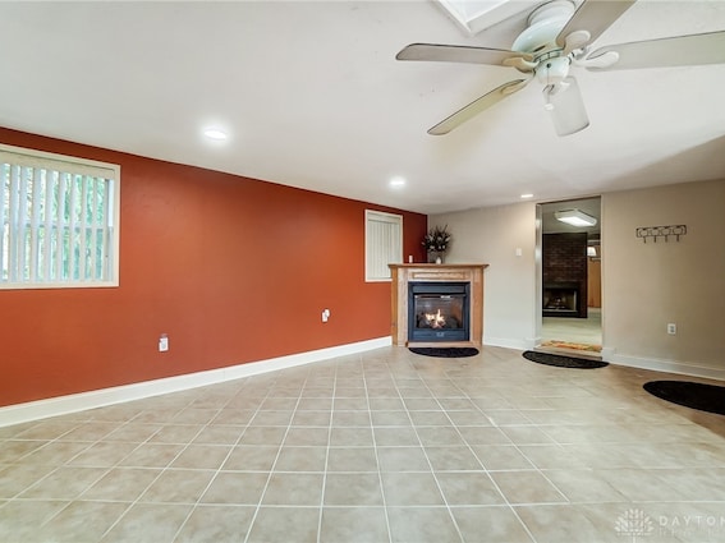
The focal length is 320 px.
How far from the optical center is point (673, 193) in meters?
4.00

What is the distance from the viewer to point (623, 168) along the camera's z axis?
11.2 ft

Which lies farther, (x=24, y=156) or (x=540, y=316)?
(x=540, y=316)

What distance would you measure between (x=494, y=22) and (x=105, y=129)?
266cm

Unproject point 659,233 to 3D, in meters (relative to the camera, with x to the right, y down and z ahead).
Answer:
(3.57, -0.46, 4.08)

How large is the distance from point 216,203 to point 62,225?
1280mm

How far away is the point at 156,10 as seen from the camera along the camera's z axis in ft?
4.18

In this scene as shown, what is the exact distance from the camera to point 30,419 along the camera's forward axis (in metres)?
2.33

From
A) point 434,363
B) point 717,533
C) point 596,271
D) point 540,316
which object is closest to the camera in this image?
point 717,533

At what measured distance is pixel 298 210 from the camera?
4.07 m

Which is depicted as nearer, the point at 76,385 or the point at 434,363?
the point at 76,385

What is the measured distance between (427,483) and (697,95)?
2.74m

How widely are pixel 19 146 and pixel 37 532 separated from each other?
2604 millimetres

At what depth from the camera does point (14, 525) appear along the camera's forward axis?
1363 mm

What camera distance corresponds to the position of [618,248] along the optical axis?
4329 mm

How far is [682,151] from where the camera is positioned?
2.93 meters

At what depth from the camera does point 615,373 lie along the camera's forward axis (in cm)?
383

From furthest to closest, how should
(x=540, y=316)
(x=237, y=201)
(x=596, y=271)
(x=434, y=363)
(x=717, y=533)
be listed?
(x=596, y=271), (x=540, y=316), (x=434, y=363), (x=237, y=201), (x=717, y=533)

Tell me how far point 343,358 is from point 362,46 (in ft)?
11.9

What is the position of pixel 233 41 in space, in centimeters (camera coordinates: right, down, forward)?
(-60, -106, 146)

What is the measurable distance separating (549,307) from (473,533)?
29.7 ft

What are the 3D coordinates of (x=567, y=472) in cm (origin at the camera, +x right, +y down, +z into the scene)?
(116, 114, 190)
